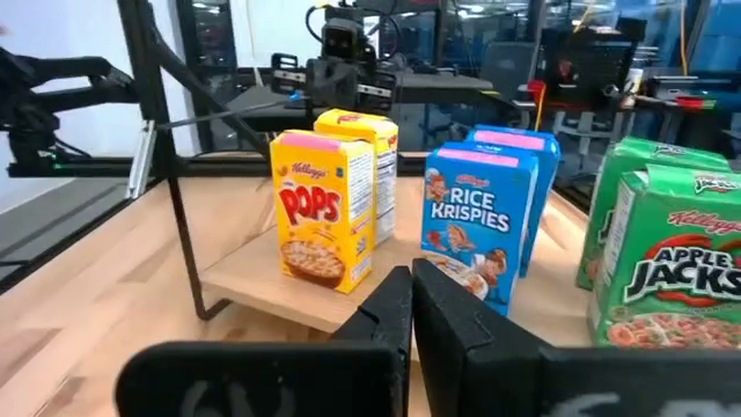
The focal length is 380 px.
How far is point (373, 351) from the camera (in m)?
0.037
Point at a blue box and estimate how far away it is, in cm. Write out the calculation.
Position in the image: (481, 220)
Edge pixels: (424, 214), (524, 234)
Apparent size = √((524 - 424)² + (234 - 214)²) = 102 px
Physical size ≈ 6.8 cm
Distance from the camera = focal length · physical size / apparent size = 380 · 6.8 / 102 = 25.3 cm
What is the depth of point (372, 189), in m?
0.312
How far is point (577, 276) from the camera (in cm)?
32.5
